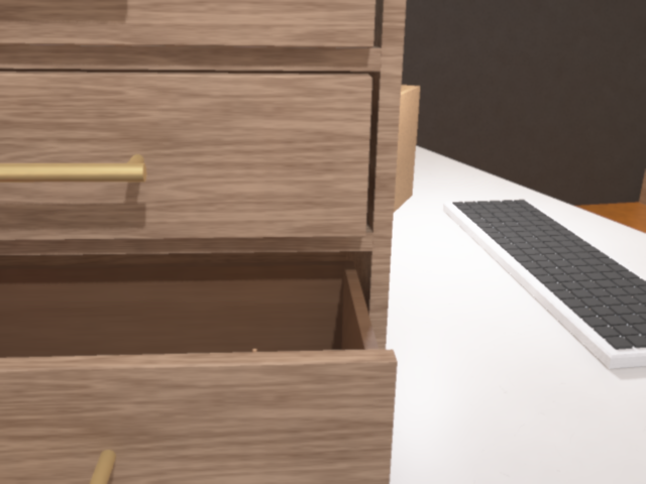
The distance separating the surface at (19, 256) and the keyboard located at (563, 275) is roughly 21.8 inches.
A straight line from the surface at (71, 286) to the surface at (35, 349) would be 2.5 inches long.
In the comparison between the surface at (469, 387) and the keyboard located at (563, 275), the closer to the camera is the surface at (469, 387).
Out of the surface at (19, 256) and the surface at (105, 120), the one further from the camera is the surface at (19, 256).
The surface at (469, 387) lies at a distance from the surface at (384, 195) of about 7.3 inches.
